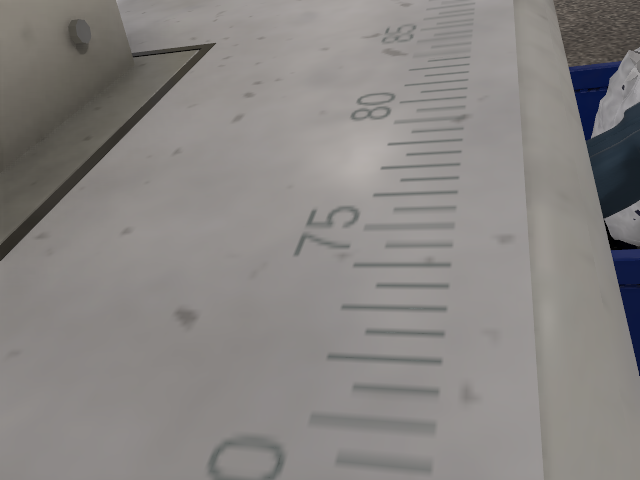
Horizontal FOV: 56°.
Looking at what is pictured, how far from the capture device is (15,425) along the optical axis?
8.4 cm

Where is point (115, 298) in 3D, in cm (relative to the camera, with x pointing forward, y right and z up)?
(10.3, -3.5, -1.0)

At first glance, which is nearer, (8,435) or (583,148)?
(8,435)

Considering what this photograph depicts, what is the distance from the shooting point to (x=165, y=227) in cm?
11.9

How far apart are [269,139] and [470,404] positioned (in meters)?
0.09

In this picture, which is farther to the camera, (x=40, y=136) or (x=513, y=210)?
(x=40, y=136)

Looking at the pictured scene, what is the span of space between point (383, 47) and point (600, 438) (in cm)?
13.4

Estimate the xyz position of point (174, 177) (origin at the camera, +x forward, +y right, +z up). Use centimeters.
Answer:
(13.5, -3.3, 1.4)

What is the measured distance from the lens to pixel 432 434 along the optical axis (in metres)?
0.07

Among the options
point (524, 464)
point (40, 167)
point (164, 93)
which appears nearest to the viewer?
point (524, 464)

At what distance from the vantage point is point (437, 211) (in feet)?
0.34

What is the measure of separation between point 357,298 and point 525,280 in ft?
0.08

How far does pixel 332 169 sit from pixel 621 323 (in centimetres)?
6.1

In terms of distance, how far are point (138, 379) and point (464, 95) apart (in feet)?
0.32

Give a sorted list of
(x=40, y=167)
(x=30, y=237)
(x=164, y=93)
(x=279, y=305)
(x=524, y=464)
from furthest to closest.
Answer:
(x=164, y=93) → (x=40, y=167) → (x=30, y=237) → (x=279, y=305) → (x=524, y=464)

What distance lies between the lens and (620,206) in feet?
0.65

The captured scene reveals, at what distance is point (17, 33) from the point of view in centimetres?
15.8

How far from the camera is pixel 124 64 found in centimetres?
20.5

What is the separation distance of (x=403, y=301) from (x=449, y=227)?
1.9cm

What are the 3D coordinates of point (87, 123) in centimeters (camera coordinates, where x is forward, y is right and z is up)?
(17.3, -6.7, 3.4)

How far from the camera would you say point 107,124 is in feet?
0.56

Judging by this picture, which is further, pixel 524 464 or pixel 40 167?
pixel 40 167

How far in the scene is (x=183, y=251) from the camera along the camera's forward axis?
0.11 m
